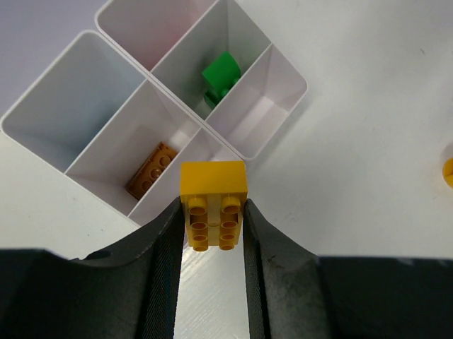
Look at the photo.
Comparing closeness to the camera, which of these claims is a mistake: the yellow brick at (214, 191) is nearer or the brown brick at (150, 170) is nearer? The brown brick is nearer
From the camera's view, is the claim 'the green brick at (221, 74) is not right of the brown brick at (150, 170)' mistaken? Yes
In image terms, which way, left or right, should the gripper shift to go from the green brick at (221, 74) over to the brown brick at (150, 170)? Left
A robot reported the brown brick at (150, 170) as the less distant object compared with the yellow brick at (214, 191). Was that report accurate? No
